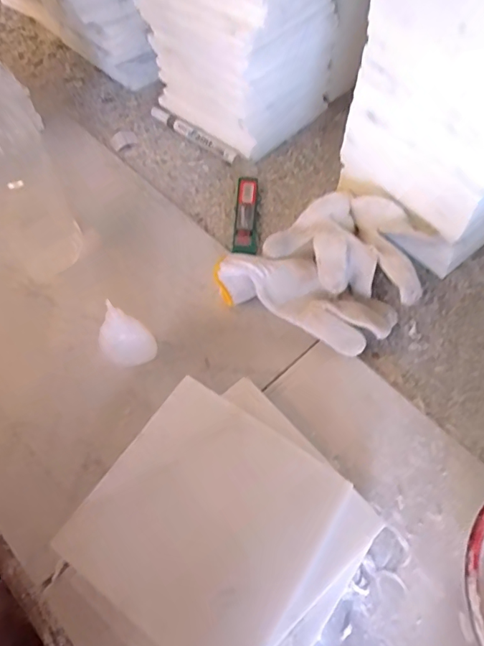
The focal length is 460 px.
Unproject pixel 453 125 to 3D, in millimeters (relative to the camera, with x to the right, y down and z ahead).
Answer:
(167, -156, 364)

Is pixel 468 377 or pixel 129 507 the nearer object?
pixel 129 507

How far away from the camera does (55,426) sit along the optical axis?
390 mm

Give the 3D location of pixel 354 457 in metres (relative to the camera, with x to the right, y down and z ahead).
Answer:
(0.091, 0.109, 0.375)

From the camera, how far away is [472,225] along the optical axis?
42.4cm

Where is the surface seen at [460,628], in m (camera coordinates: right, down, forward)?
(0.148, 0.207, 0.315)

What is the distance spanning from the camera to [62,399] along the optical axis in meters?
0.40

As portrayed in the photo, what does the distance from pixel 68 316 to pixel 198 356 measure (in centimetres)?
13.3

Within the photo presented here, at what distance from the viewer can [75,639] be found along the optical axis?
32.2 cm

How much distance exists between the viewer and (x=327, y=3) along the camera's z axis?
19.42 inches

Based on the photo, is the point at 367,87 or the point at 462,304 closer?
the point at 367,87

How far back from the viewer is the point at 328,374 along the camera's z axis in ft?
1.35

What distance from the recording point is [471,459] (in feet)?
1.25

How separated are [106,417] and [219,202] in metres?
0.28

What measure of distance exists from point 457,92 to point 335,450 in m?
0.29

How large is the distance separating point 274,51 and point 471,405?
1.297 ft

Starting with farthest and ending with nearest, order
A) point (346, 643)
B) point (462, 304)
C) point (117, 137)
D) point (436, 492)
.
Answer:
point (117, 137), point (462, 304), point (436, 492), point (346, 643)

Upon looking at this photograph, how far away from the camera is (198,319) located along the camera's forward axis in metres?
0.44

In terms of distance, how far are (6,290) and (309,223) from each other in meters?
0.30

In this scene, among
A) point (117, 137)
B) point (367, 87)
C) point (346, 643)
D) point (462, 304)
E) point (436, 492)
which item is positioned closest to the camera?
point (346, 643)

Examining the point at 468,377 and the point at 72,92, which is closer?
the point at 468,377

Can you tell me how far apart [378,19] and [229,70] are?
171mm

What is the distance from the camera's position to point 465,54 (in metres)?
0.33
